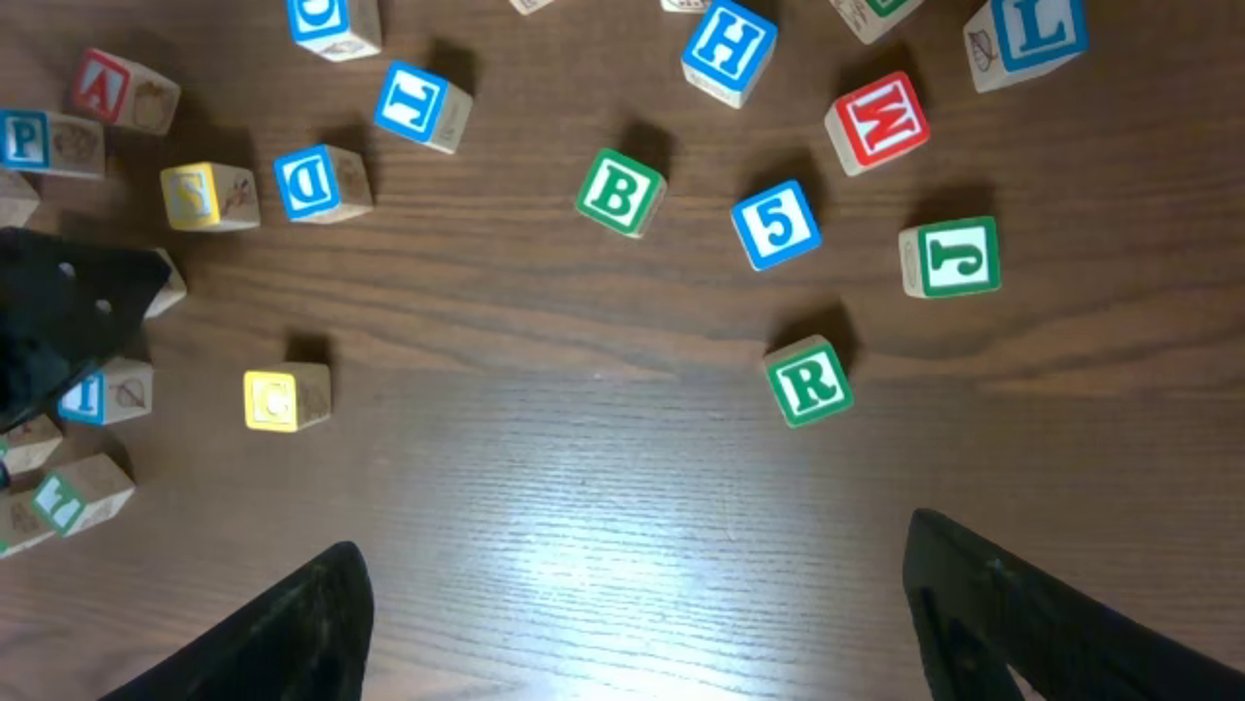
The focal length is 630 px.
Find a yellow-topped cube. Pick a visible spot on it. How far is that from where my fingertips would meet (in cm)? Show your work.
Where the fingertips would meet: at (614, 579), depth ≈ 9.5 cm
Yellow-topped cube: at (284, 398), depth ≈ 32.1 cm
Forward = object depth − fingertip depth = 32.1 − 9.5 = 22.6 cm
Right of the fingertips ≈ -16.9 cm
Down from the fingertips ≈ -0.9 cm
Total distance = √(forward² + right² + down²) = √(22.6² + (-16.9)² + (-0.9)²) = 28.2 cm
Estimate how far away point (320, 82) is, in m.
0.327
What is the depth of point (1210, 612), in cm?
28.6
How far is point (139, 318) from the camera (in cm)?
30.0
